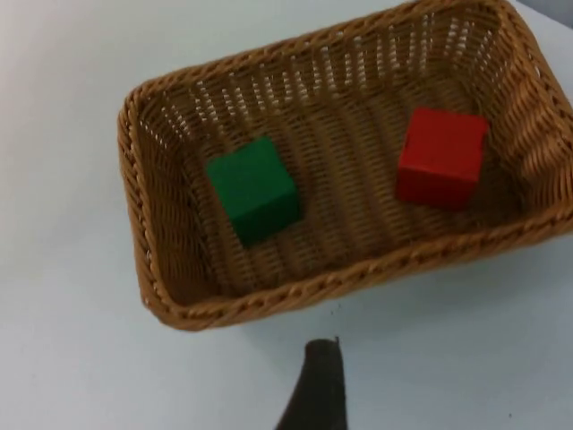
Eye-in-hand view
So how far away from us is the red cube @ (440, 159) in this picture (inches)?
14 inches.
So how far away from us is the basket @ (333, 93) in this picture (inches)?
17 inches.
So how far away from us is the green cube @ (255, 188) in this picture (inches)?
14 inches.
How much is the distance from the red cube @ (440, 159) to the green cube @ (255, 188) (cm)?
About 12 centimeters apart.
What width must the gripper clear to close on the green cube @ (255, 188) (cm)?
I'd say 5 centimeters.
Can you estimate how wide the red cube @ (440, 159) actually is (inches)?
The red cube @ (440, 159): about 2 inches.
